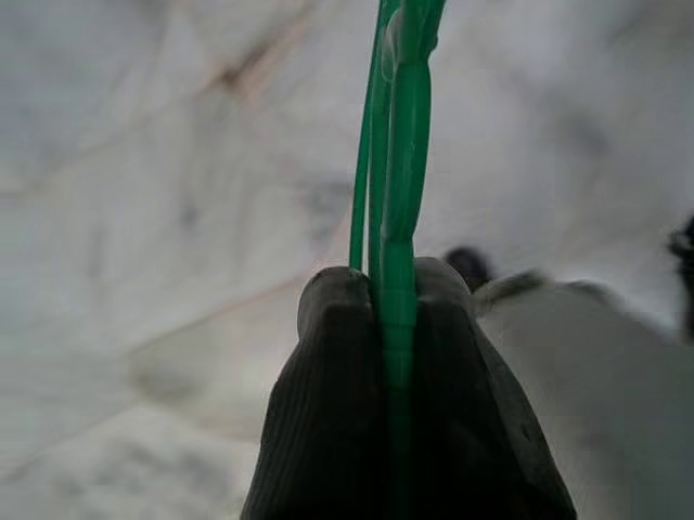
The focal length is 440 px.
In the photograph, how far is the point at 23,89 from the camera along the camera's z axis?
82.6 cm

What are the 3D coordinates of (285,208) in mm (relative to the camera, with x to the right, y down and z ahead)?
(-95, -72, 636)

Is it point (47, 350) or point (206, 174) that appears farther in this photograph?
point (47, 350)

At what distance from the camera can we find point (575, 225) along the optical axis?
1.901 feet

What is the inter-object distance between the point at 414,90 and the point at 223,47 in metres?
0.66

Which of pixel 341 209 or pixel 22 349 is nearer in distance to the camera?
pixel 341 209

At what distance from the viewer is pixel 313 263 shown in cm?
63.5

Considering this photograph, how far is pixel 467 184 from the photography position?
0.59 metres

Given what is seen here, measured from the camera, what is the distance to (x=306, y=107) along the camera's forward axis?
61.9 cm

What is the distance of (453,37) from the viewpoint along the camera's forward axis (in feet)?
1.92

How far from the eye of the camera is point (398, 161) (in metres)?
0.07

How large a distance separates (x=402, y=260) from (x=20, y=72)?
1.05 meters

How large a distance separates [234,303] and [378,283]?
0.62 m

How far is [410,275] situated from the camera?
7.1cm

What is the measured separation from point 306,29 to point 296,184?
216 mm

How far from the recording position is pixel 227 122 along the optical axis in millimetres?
643

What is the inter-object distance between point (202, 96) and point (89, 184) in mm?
287

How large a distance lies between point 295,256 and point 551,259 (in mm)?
354

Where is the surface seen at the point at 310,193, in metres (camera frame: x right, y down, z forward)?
(-0.058, -0.093, 0.628)

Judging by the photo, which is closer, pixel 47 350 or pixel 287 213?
pixel 287 213

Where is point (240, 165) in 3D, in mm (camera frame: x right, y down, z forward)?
(-163, -137, 643)
